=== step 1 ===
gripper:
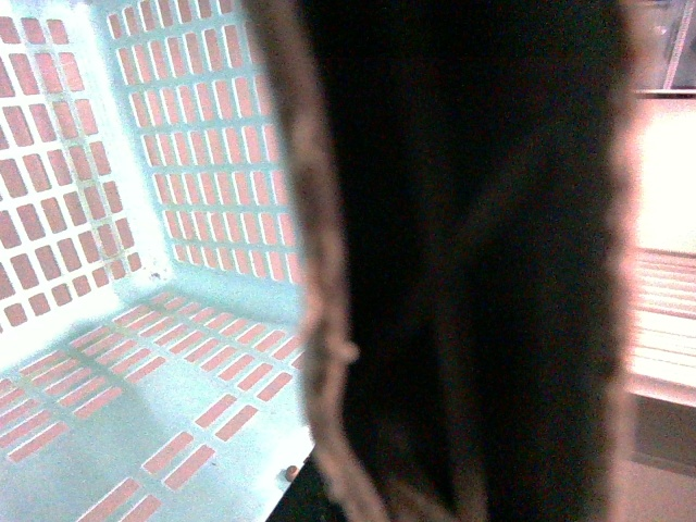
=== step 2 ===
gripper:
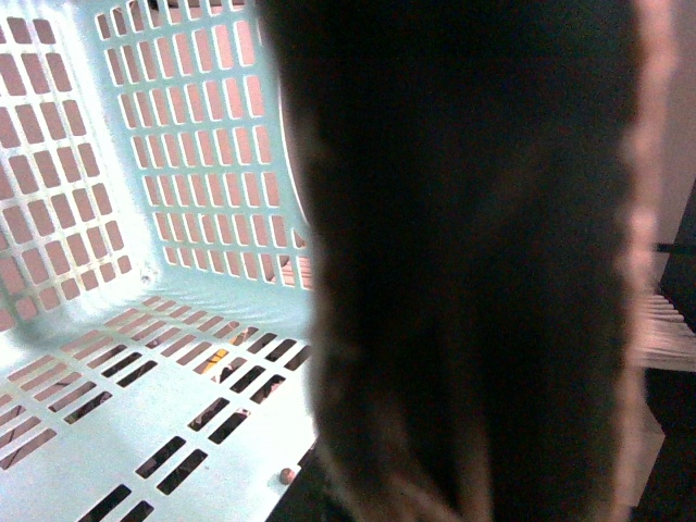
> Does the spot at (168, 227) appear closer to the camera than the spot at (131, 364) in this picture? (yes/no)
no
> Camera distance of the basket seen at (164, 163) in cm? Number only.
30.2
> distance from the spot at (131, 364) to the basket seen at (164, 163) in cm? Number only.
13.7
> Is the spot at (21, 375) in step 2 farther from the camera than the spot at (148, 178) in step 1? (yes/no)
no
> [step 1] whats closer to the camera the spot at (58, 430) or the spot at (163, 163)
spot at (58, 430)
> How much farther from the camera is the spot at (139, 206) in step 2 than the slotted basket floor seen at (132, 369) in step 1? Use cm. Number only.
6.1
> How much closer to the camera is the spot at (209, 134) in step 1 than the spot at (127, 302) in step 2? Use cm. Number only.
4.9
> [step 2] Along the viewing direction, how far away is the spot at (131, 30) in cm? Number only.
26.7
